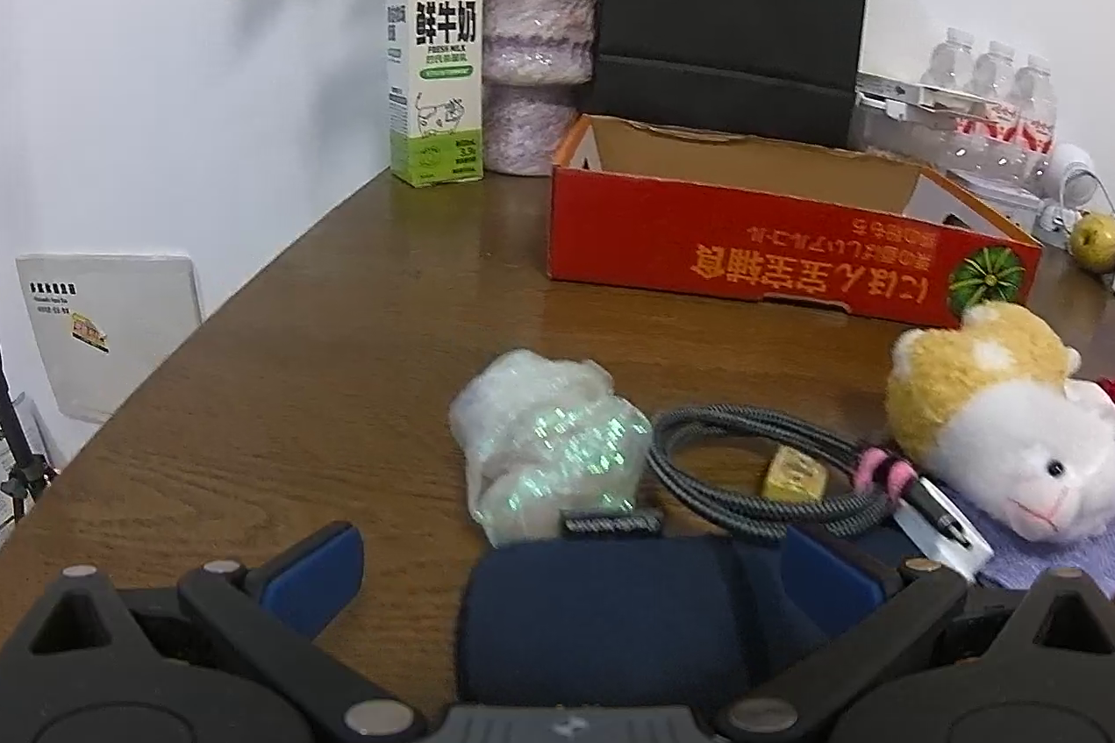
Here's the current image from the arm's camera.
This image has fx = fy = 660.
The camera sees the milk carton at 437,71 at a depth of 533 mm.
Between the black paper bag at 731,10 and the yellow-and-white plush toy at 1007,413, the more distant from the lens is the black paper bag.
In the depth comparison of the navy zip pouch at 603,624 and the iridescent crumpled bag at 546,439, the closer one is the navy zip pouch.
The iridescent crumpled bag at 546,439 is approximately 58 mm in width.
